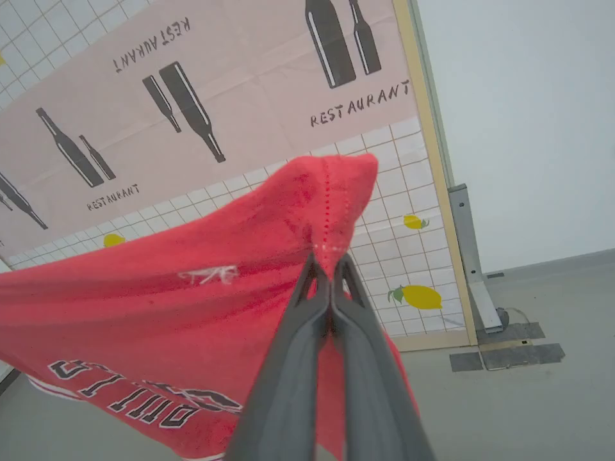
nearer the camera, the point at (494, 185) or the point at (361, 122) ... The point at (361, 122).
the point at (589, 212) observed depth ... 0.729 metres.
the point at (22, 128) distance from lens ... 0.684 metres.
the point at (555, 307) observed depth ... 0.781 metres.
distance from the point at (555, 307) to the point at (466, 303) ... 0.277 metres.
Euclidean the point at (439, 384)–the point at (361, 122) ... 0.648 metres.
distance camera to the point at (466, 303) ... 0.720 metres.
